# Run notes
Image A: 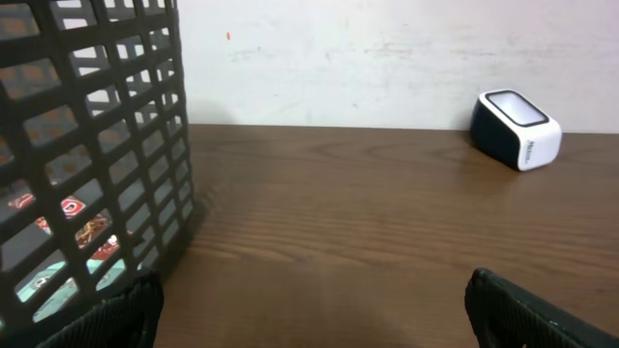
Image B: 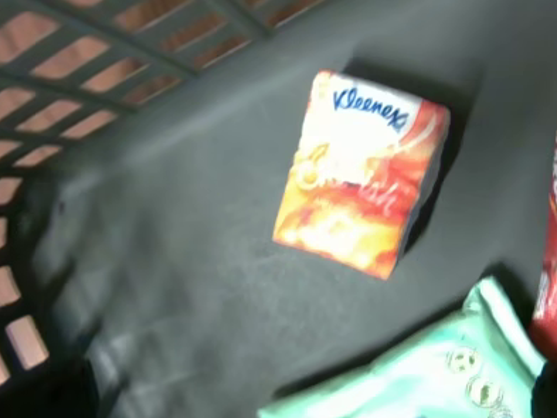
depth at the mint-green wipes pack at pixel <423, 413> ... 18.7 cm
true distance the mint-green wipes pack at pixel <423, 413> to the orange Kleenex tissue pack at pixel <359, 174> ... 10.0 cm
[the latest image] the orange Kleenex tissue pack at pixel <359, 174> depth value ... 17.4 cm
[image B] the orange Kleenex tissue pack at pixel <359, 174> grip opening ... 5.4 cm
